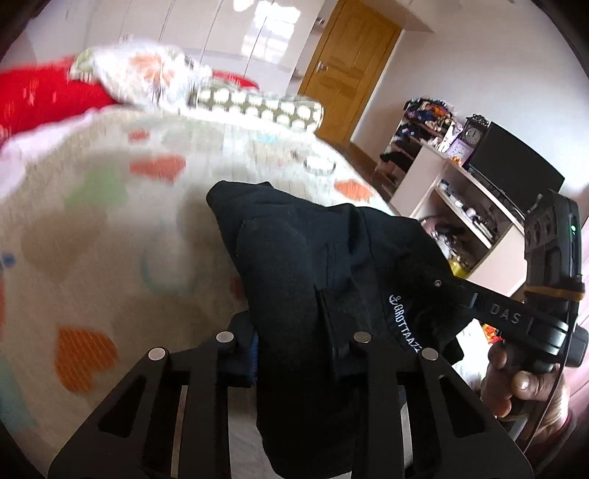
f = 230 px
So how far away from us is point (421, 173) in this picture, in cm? Roughly 141.4 cm.
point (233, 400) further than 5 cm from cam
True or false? True.
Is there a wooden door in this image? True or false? True.
